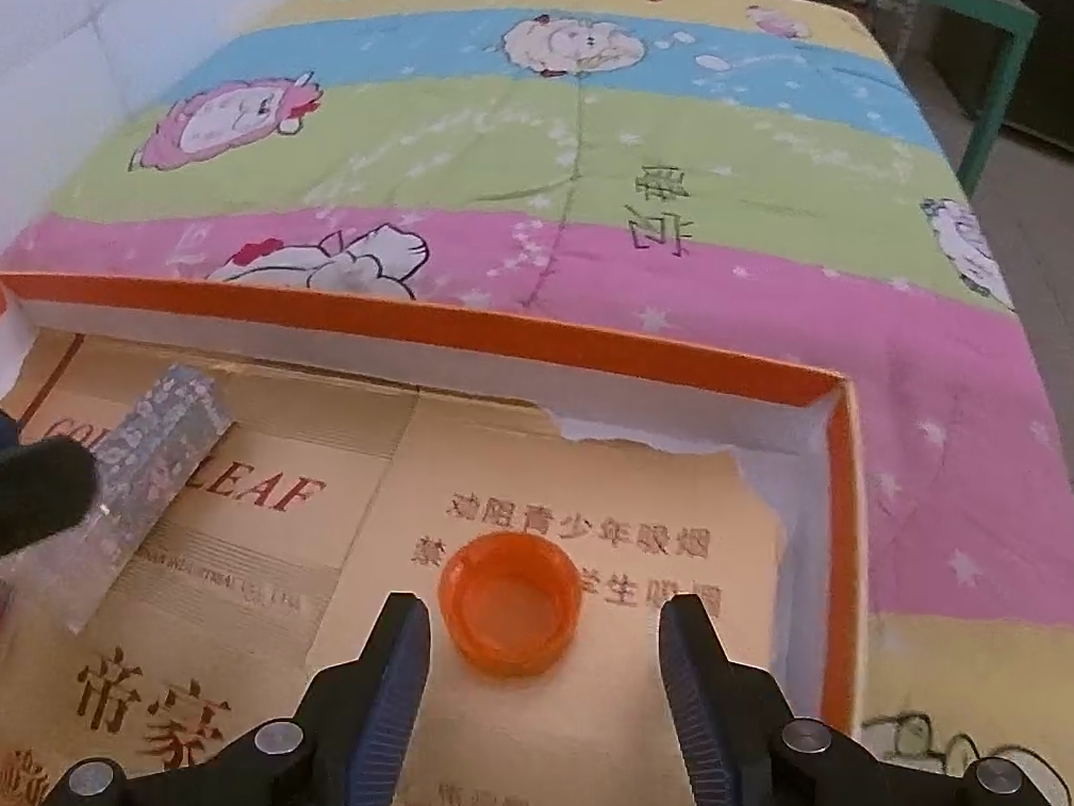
(1) What does the orange bottle cap at [510, 588] measure across? No need to be exact.
Solution: 3 cm, roughly.
